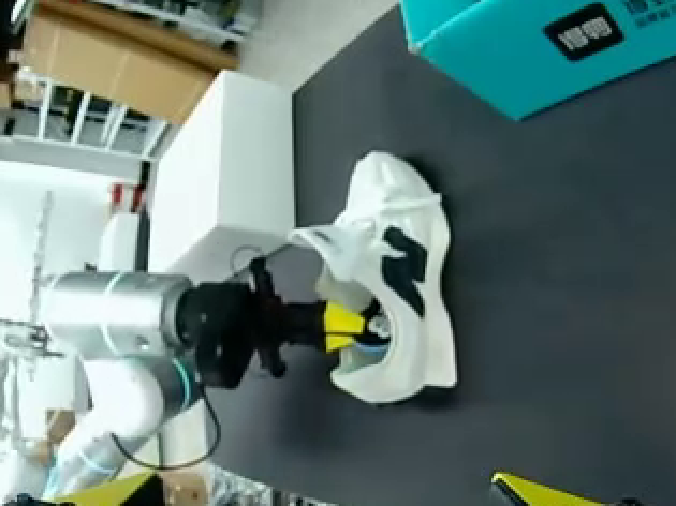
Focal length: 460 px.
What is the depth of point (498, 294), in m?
0.420
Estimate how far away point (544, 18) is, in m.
0.257
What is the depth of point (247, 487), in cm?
217.7
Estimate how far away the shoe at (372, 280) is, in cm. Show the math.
Physical size ≈ 13.5 cm
Endpoints: (321, 294), (443, 261)
Size in the image = sqrt((443 - 321)^2 + (294 - 261)^2) = 126 px
Depth = focal length * physical size / size in the image = 460 * 13.5 / 126 = 49.3 cm
